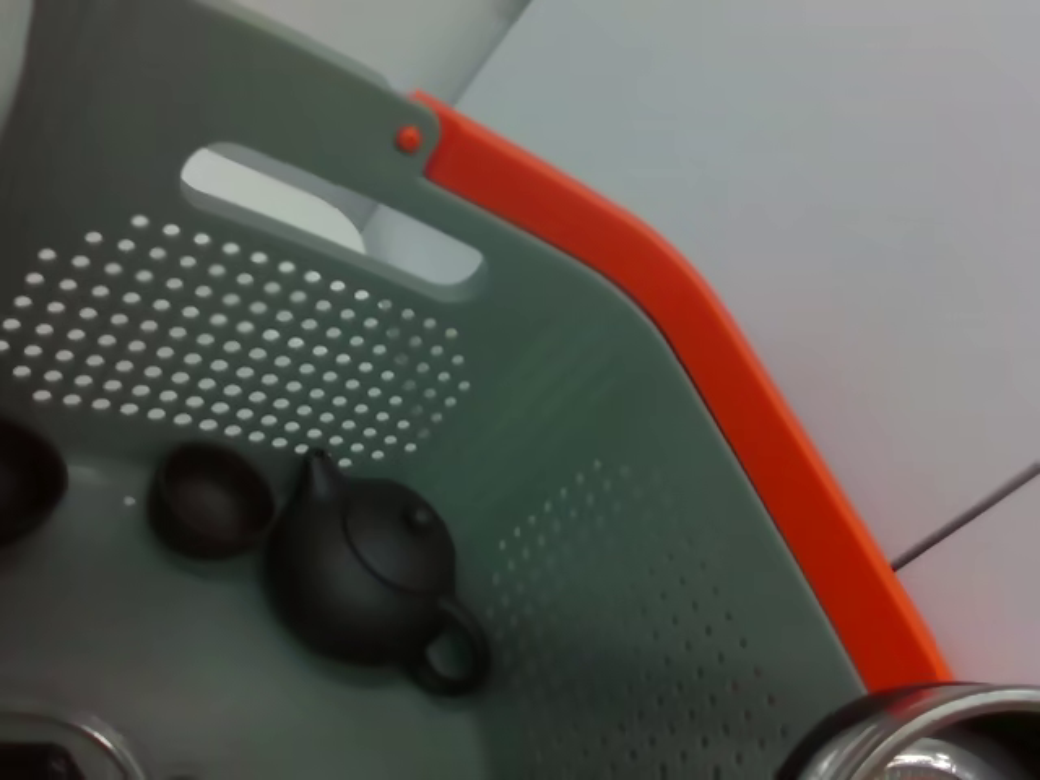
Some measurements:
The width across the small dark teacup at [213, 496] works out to 1.8 inches.
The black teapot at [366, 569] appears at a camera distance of 14.3 inches.
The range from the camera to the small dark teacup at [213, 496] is 15.0 inches.
